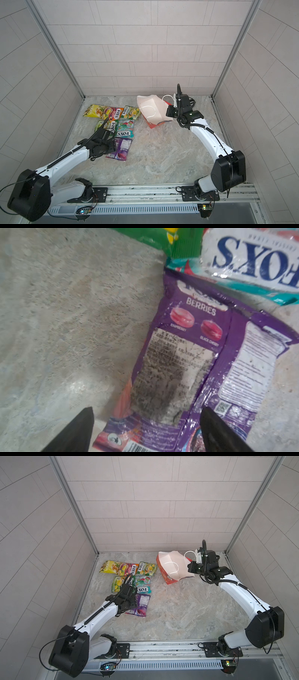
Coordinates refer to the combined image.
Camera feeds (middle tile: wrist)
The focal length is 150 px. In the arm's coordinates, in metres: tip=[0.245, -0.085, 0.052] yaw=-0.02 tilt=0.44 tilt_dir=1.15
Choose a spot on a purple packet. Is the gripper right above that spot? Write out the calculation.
Purple packet: at (183, 367)
Where the gripper would land: (146, 404)
Offset right in the image ~ 0.027 m
Offset up in the image ~ 0.024 m
Image right, in the arm's axes = (cos(yaw), sin(yaw)) = (cos(-0.02), sin(-0.02)) = (1.000, -0.020)
Image up, in the arm's axes = (-sin(yaw), cos(yaw)) = (0.020, 1.000)
Move = offset right * image right + offset up * image up = 0.027 * (1.000, -0.020) + 0.024 * (0.020, 1.000) = (0.027, 0.023) m
New position = tip + move = (0.245, -0.085) + (0.027, 0.023) = (0.272, -0.062) m
Length of the move = sqrt(0.027**2 + 0.023**2) = 0.035 m
Lined up (within 0.02 m)? 0.035 >= 0.02, so no
